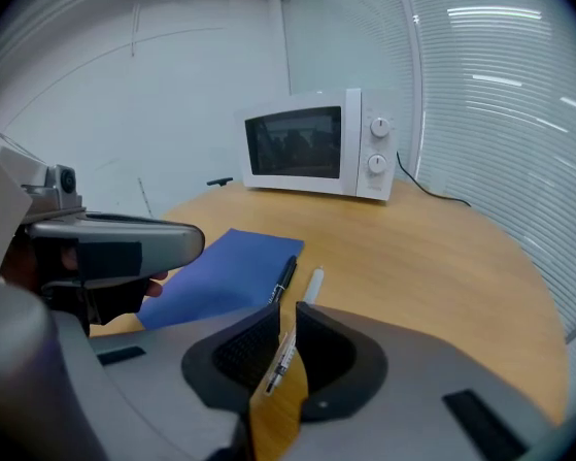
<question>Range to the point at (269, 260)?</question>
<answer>21.4 centimetres</answer>
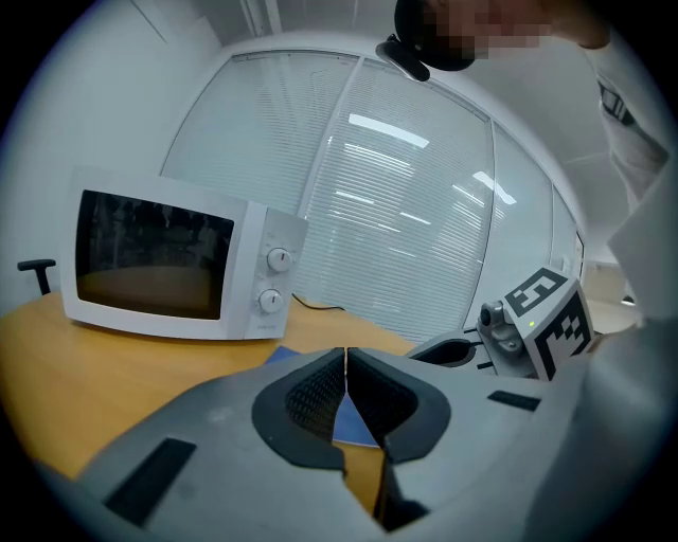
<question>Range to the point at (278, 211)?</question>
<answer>24.1 centimetres</answer>
